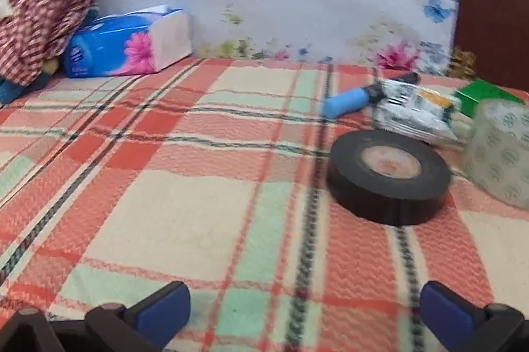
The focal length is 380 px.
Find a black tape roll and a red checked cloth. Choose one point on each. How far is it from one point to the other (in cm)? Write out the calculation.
Black tape roll: at (385, 176), depth ~ 20.5 cm
Red checked cloth: at (53, 0), depth ~ 30.7 cm
Difference across the image ~ 38.0 cm
Depth difference = 30.7 - 20.5 = 10.2 cm
Total distance = sqrt(difference across the image**2 + depth difference**2) = sqrt(38.0**2 + 10.2**2) = 39.3 cm
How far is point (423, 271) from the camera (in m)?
0.171
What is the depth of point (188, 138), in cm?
25.7
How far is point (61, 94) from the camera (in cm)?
32.7
